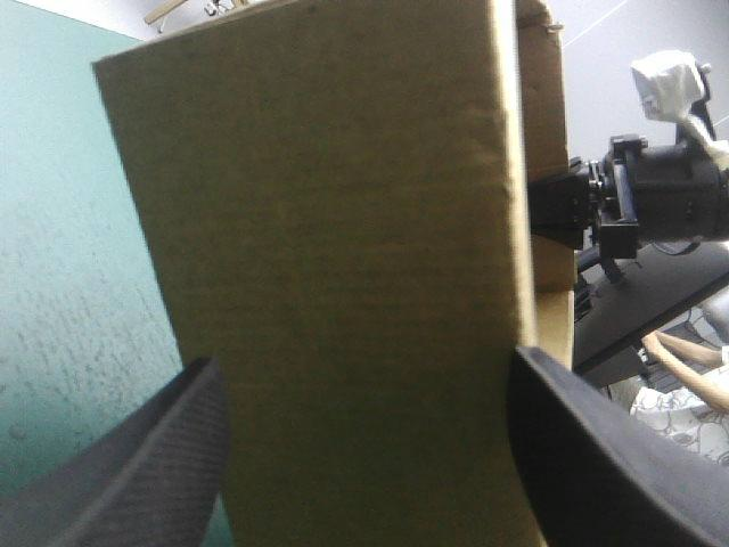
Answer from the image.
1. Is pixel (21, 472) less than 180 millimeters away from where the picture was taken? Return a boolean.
false
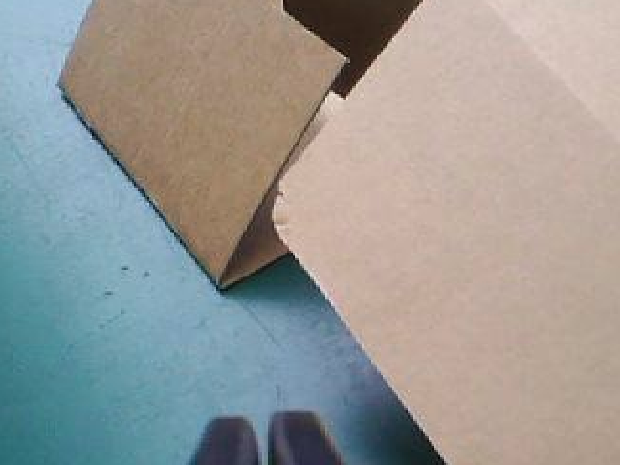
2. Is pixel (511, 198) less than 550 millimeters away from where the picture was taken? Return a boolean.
true
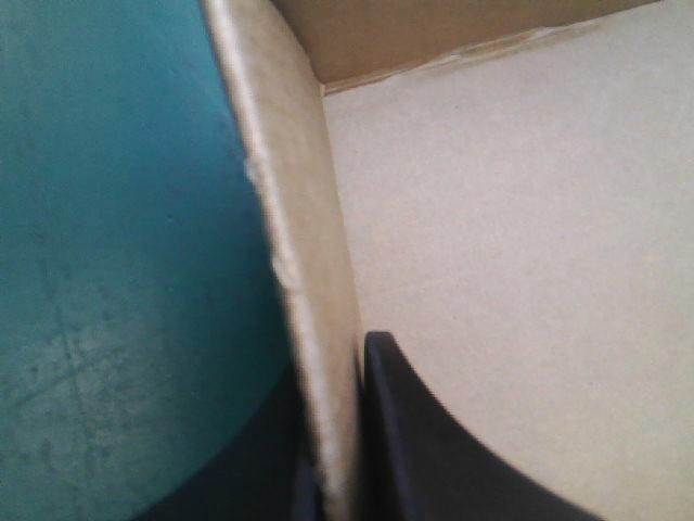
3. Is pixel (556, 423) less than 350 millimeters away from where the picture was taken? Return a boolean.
true
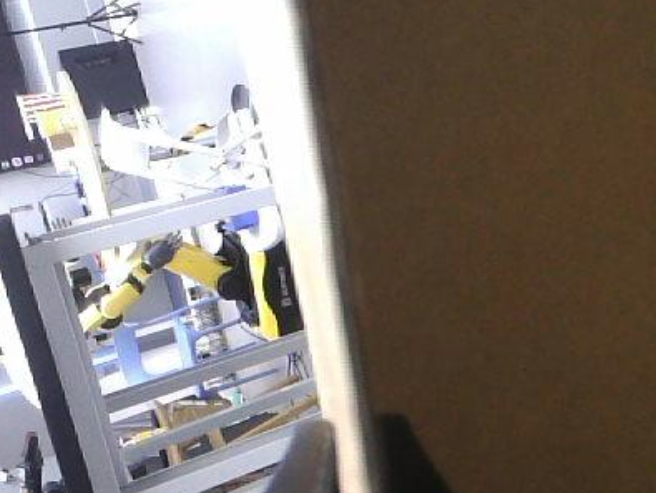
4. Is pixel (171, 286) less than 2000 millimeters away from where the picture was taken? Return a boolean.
false
